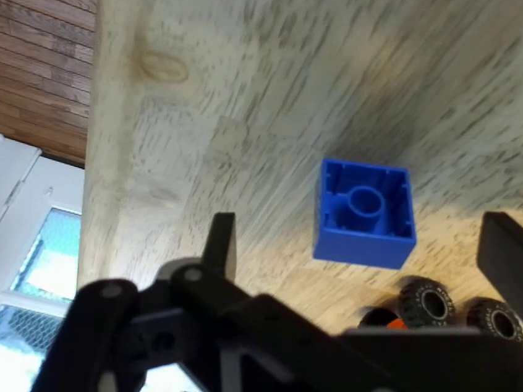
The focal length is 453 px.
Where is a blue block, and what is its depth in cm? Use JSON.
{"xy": [365, 249], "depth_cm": 14.9}
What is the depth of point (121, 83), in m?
0.15
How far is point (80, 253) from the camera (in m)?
0.25
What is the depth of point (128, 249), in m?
0.24
